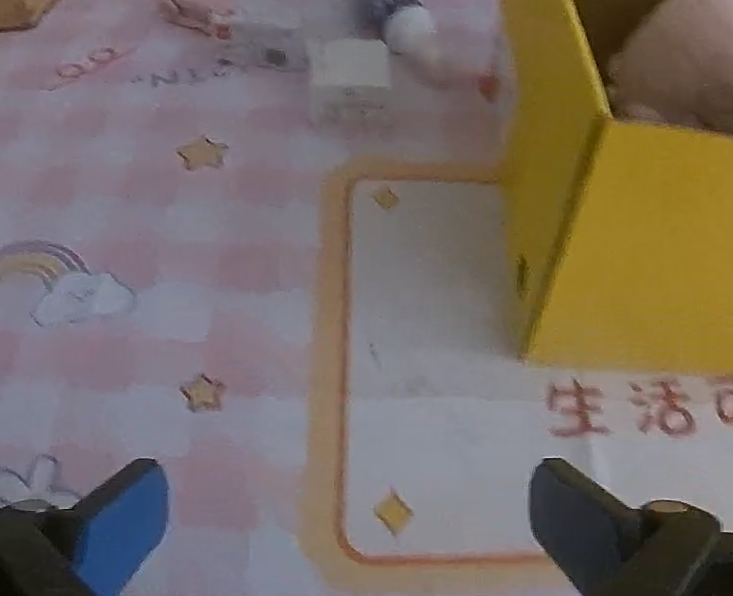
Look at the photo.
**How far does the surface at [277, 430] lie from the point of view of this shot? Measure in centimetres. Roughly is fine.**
26 cm.

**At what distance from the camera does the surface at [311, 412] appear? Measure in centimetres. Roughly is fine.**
26 cm.

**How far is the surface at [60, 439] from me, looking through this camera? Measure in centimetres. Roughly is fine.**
25 cm.

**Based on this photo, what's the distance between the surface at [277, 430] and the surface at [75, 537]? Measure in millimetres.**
162 mm.

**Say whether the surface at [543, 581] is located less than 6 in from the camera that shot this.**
No.

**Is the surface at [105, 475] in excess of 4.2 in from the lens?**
Yes.

